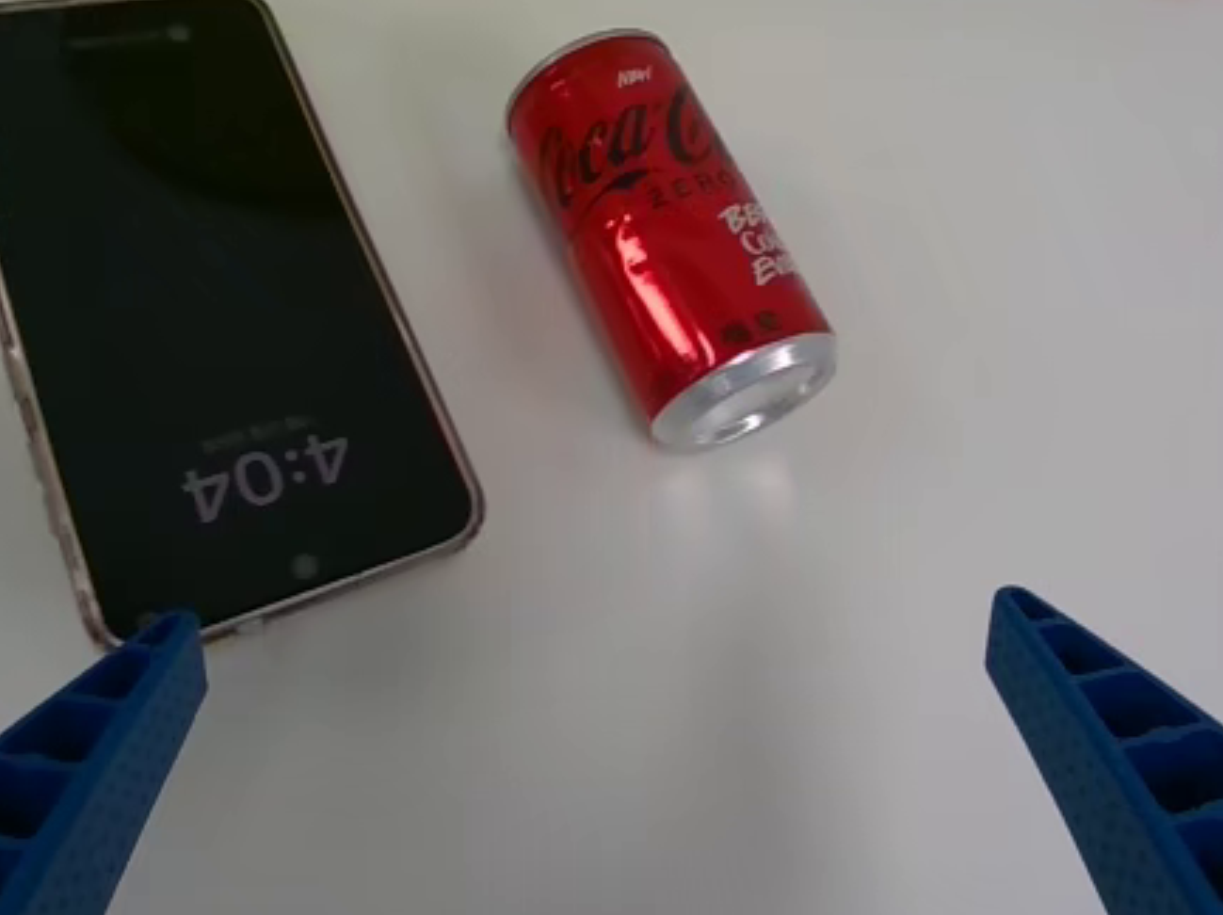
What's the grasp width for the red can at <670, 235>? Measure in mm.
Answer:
approx. 53 millimetres
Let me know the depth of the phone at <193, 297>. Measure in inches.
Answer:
approx. 9.4 inches
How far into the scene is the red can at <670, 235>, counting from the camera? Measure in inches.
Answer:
approx. 10.7 inches
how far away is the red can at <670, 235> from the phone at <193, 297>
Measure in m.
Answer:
approx. 0.111 metres
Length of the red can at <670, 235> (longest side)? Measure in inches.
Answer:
approx. 4.4 inches
